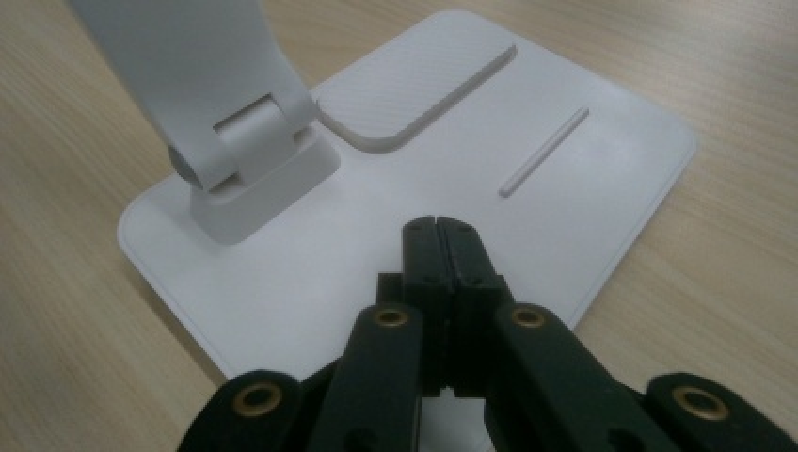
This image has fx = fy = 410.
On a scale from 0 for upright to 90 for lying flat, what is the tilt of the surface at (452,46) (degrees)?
89 degrees
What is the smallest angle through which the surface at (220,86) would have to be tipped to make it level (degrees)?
63 degrees
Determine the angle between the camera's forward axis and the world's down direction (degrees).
35 degrees
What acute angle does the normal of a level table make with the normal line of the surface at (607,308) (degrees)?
0 degrees
